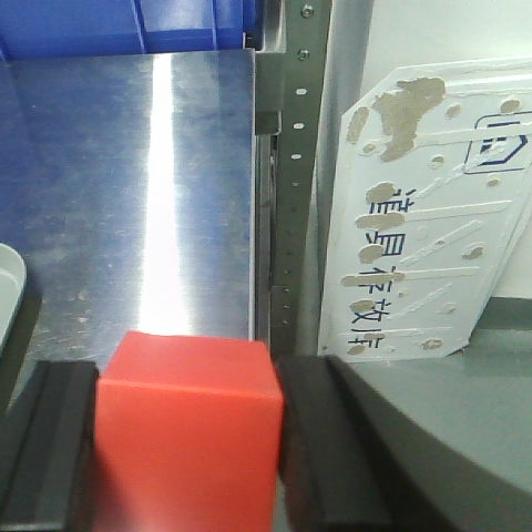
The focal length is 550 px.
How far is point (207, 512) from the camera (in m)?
0.10
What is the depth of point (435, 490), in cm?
7.0
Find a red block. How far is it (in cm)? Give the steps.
Position in the image: (190, 410)
Edge pixels: (95, 432), (279, 433)
Span in the image = sqrt((279 - 95)**2 + (433 - 432)**2) = 184 px
Real span ~ 3.3 cm
Depth = focal length * real span / span in the image = 550 * 3.3 / 184 = 9.9 cm
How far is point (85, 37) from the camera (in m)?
0.51
